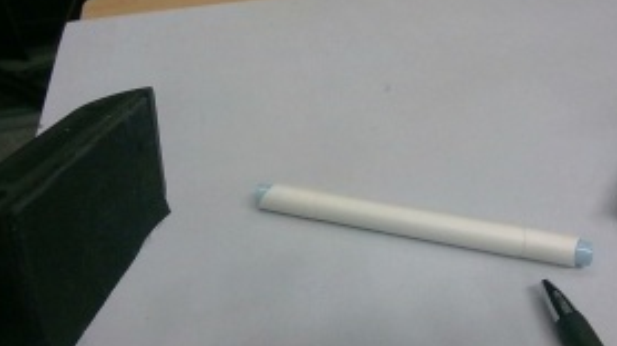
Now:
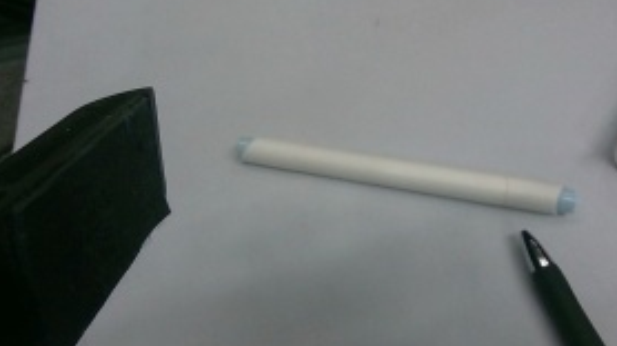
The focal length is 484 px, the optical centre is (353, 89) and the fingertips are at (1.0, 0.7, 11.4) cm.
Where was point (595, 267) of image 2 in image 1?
out of view
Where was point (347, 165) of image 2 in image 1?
[365, 212]
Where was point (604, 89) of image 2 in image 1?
[607, 154]
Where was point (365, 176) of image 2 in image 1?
[382, 223]
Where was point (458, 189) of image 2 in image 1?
[476, 238]
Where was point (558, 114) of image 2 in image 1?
[566, 174]
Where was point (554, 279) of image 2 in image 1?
[578, 326]
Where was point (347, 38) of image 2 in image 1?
[358, 100]
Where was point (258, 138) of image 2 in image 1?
[276, 184]
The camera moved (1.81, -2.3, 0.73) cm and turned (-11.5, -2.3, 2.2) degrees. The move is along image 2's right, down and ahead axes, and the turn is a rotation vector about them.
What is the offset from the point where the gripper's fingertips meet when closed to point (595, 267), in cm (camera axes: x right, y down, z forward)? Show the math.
Same point in image 1: out of view, so can't triangulate
Depth ≈ 18.8 cm
Right of the camera = (x − centre x) × depth / focal length = (595 − 353) × 18.8 / 484 = 9.4 cm
Down from the camera = (y − centre y) × depth / focal length = (267 − 89) × 18.8 / 484 = 6.9 cm
From the fingertips = (right, down, depth) − fingertips = (9.4, 6.9, 18.8) − (1.0, 0.7, 11.4) = (8.4, 6.2, 7.4) cm
Would closing now pinch that exact spot? no
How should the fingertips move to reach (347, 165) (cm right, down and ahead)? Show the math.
Same point in image 1: (365, 212)
Lens distortion: small
Corrected for the turn = (365, 212) rotated by (11.5, 2.3, -2.2) degrees = (387, 112)
Disparity in y = 112 − 165 = -53 px
Pixels from centre = 112 − 89 = 23 px
Depth = (focal length × move down − pixels from centre × move ahead) / disparity = (484 × (-2.3) − 23 × 0.73) / (-53) = (-1113.2 − 16.79) / (-53) = -1129.99 / (-53) = 21.3 cm
Right of the camera = (x − centre x) × depth / focal length = (347 − 353) × 21.3 / 484 = -0.3 cm
Down from the camera = (y − centre y) × depth / focal length = (165 − 89) × 21.3 / 484 = 3.3 cm
From the fingertips = (right, down, depth) − fingertips = (-0.3, 3.3, 21.3) − (1.0, 0.7, 11.4) = (-1.3, 2.6, 9.9) cm
Would closing now pinch that exact spot? no
